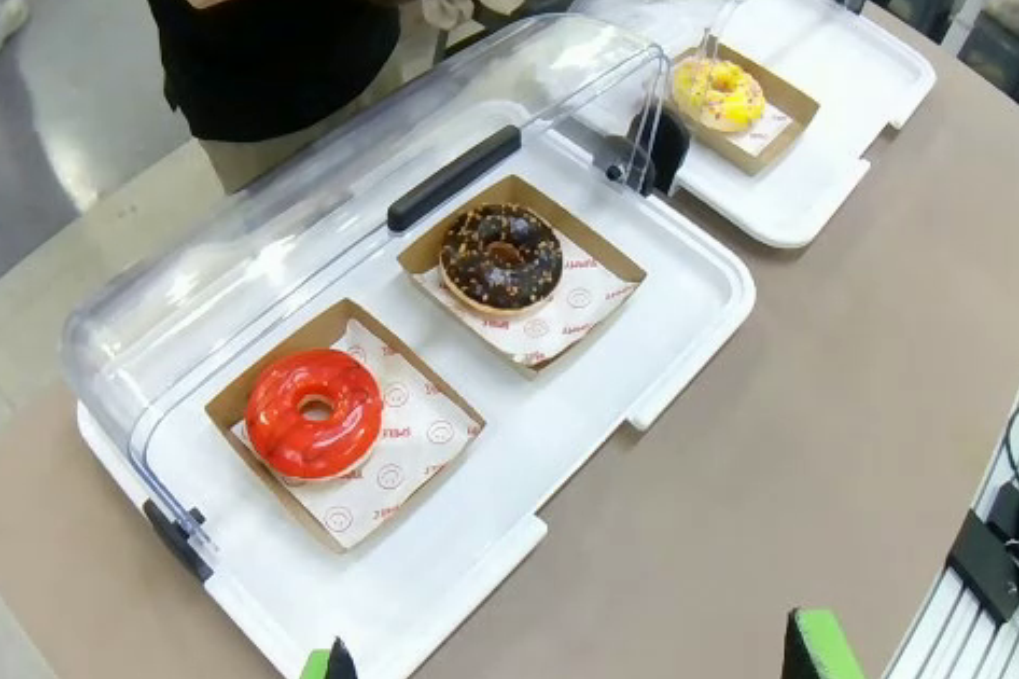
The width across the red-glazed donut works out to 8.8 cm.
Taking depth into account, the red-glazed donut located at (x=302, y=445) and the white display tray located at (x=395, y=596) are 11.1 cm apart.
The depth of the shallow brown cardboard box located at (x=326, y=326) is 53.9 cm.
